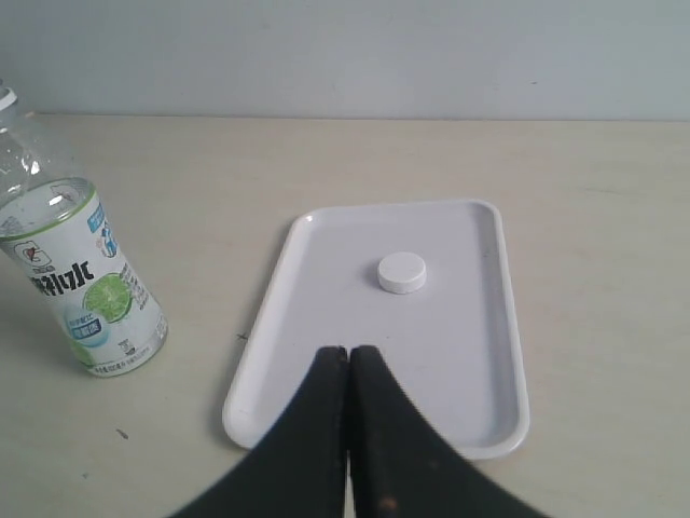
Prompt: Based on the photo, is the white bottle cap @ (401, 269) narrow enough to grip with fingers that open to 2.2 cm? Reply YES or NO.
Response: NO

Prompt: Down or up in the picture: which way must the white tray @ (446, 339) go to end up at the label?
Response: Up

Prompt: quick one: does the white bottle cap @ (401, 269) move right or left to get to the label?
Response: Left

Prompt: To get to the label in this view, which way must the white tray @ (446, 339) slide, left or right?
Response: Left

